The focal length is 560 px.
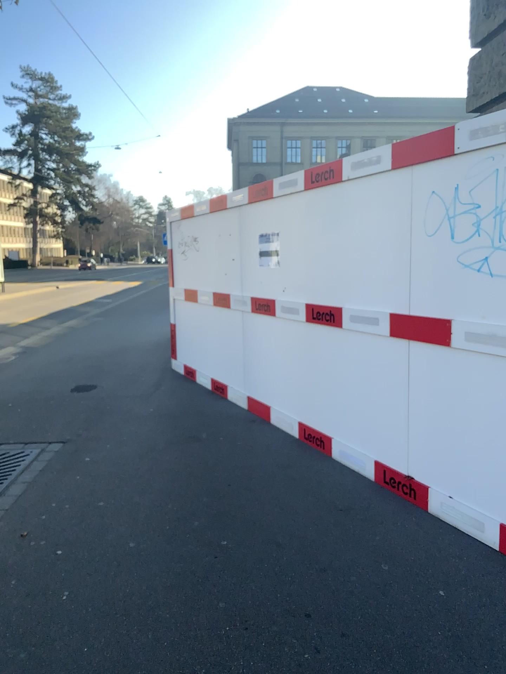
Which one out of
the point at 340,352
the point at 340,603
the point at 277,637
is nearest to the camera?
the point at 277,637

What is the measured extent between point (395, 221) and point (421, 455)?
1398 millimetres

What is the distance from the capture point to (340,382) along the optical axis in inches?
159

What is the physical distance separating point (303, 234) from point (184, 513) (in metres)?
2.25

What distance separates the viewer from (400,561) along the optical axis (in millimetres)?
2732

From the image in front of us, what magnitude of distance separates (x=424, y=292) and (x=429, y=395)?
1.92ft

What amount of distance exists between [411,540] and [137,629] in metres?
1.45

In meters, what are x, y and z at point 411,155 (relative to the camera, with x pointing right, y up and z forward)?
(0.89, 0.98, 3.16)

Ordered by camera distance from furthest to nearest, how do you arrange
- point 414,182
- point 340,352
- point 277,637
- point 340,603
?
point 340,352, point 414,182, point 340,603, point 277,637

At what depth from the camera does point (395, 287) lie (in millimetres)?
3428

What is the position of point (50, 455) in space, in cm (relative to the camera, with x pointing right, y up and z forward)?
(-156, -97, 435)

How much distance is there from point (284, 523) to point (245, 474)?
2.57 ft

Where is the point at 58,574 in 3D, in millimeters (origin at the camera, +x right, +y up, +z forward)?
(-935, -1180, 2719)

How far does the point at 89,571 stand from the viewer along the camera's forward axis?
2727 millimetres

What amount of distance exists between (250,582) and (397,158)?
240 centimetres

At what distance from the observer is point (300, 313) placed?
4.49 m

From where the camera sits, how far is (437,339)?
123 inches

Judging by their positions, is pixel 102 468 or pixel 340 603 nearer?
pixel 340 603

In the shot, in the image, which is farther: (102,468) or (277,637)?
(102,468)

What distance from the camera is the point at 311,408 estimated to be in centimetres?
444

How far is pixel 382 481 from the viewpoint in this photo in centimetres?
361

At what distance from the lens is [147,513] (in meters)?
3.32

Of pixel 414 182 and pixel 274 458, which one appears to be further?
pixel 274 458
